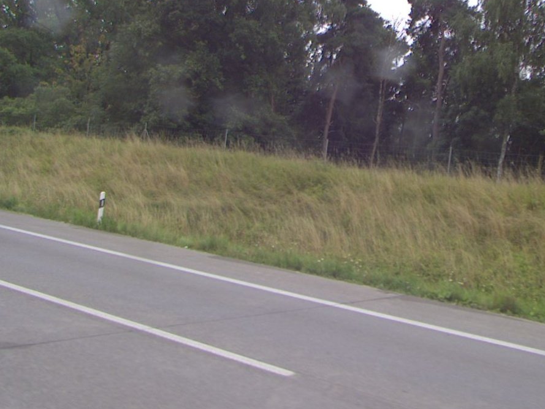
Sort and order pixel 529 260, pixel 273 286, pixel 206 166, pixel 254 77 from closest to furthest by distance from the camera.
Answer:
pixel 273 286 → pixel 529 260 → pixel 206 166 → pixel 254 77

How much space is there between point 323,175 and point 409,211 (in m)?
4.29

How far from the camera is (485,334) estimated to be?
8.55 metres

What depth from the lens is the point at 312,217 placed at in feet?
66.1

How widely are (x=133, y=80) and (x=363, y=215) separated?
79.8 ft

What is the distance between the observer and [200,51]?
37815 mm

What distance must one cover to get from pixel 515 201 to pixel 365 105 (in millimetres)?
41285

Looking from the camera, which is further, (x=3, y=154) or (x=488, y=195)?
(x=3, y=154)

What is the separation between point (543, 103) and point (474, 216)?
30323 mm

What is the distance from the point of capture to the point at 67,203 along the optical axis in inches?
988

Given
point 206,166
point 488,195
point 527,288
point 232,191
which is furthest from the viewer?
point 206,166

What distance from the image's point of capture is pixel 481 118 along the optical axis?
1612 inches

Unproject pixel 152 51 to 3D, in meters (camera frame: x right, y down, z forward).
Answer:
(-8.85, -11.01, 46.25)

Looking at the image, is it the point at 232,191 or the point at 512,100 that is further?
the point at 512,100

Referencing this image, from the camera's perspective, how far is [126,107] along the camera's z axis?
3938cm

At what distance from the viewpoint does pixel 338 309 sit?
917 cm

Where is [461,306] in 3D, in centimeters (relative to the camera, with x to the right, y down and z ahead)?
(361, 187, 1122)

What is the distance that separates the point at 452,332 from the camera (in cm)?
842

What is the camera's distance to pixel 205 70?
38.3 meters

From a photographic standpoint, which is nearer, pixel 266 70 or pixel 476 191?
pixel 476 191

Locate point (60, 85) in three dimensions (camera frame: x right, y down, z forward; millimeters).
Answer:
(-16820, -9140, 50100)

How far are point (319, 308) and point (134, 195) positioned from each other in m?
16.3

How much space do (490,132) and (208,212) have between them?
27.8 metres
